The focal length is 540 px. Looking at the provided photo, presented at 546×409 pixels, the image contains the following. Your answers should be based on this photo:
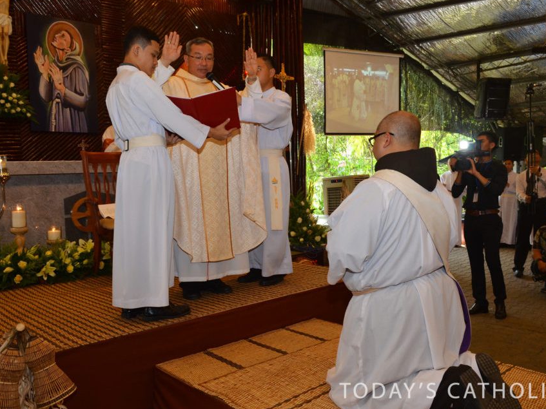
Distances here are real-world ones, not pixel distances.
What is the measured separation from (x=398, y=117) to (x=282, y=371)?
4.89ft

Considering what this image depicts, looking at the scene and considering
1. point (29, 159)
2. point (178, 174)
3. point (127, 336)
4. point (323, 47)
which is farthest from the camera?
point (323, 47)

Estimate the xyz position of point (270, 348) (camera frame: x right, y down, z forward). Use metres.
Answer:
(-0.02, 0.91, 3.43)

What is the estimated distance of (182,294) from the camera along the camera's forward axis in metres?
3.99

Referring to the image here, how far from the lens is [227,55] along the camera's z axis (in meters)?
9.40

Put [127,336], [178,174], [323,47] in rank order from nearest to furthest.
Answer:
[127,336]
[178,174]
[323,47]

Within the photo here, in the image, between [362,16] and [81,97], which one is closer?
[81,97]

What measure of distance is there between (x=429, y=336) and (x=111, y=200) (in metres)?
4.46

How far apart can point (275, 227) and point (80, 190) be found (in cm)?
296

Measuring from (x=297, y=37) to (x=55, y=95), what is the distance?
160 inches

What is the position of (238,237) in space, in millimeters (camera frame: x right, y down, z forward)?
(-257, 252, 4049)

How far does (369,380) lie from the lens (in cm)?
233

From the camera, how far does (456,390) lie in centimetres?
209

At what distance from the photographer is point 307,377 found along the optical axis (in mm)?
2876

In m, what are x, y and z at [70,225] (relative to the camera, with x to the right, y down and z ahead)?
(-2.27, 0.24, 6.02)

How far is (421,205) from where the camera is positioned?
2.34 metres

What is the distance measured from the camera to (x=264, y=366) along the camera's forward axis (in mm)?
3032

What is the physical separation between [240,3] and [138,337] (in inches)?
308

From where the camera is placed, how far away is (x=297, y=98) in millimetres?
9043

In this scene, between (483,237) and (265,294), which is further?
(483,237)

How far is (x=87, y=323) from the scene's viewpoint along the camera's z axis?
328 cm

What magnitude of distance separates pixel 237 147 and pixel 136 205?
1.13 m

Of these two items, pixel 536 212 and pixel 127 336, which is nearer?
pixel 127 336
